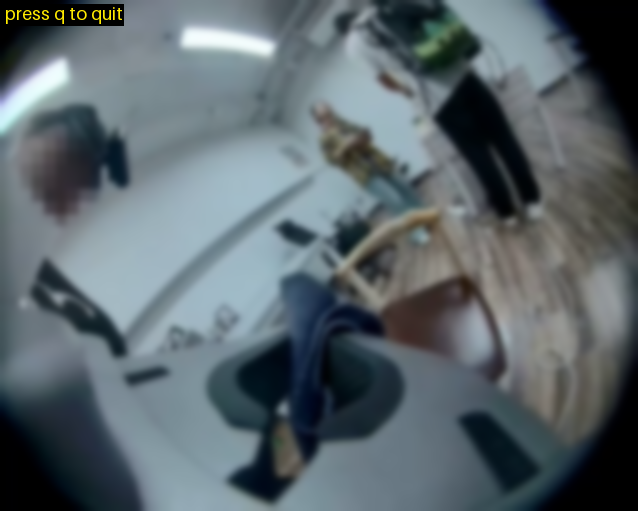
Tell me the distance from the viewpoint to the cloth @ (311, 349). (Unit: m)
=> 0.08 meters
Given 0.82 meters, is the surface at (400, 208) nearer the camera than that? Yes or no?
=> No
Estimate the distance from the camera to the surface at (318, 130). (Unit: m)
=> 2.63 meters
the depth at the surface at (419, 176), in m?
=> 2.33 meters
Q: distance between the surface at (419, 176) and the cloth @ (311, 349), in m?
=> 3.43 meters
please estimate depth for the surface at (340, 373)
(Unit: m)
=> 0.08 meters
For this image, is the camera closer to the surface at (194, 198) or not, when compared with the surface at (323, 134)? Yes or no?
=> No
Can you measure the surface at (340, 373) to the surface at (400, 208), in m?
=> 1.38 meters
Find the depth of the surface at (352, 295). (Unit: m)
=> 1.59 meters
